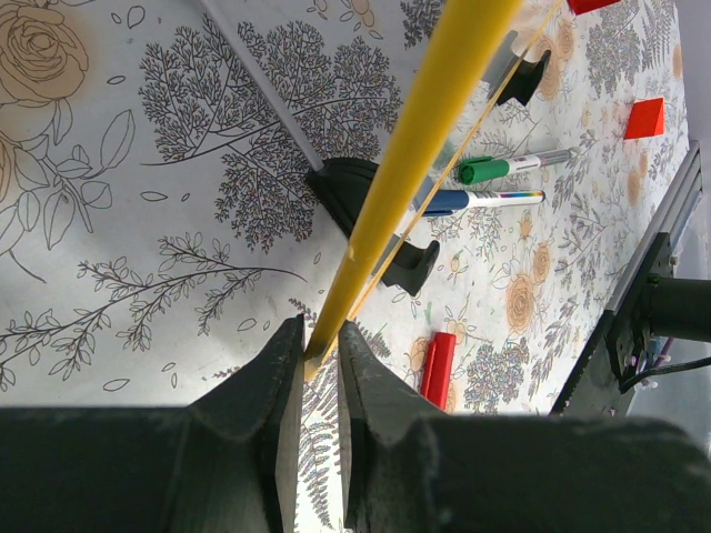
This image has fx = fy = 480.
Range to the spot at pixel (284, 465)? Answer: 8.2 cm
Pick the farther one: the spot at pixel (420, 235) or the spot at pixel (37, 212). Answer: The spot at pixel (420, 235)
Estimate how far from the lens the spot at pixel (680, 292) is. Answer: 49.0 cm
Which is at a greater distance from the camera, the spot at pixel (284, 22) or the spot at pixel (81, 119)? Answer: The spot at pixel (284, 22)
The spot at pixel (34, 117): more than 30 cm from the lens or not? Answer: No
